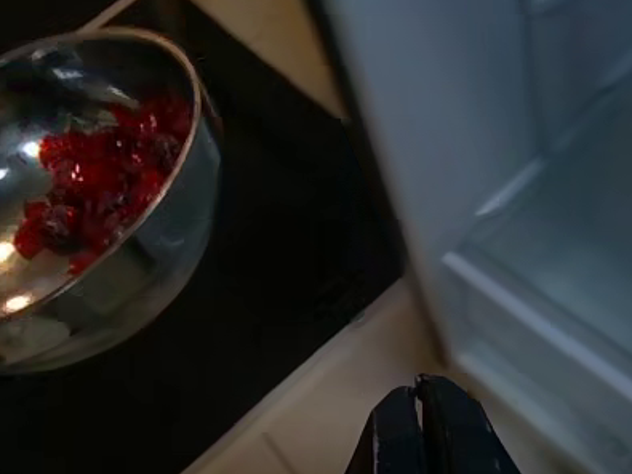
viewer distance to the bowl located at (45,202) - 32.6 centimeters.
the point at (368,293) z distance from camera - 86.3 centimeters.
distance from camera to the point at (431,458) - 8.1 centimeters.
the point at (592,124) camera range - 54.6 centimeters.
the point at (124,297) / the bowl located at (45,202) distance - 9.8 centimeters.
nearer to lens (the point at (436,273) / the point at (124,297)) - The point at (124,297).
depth to the point at (264,409) - 83.1 centimeters.
estimated depth of the point at (626,96) - 56.1 centimeters.
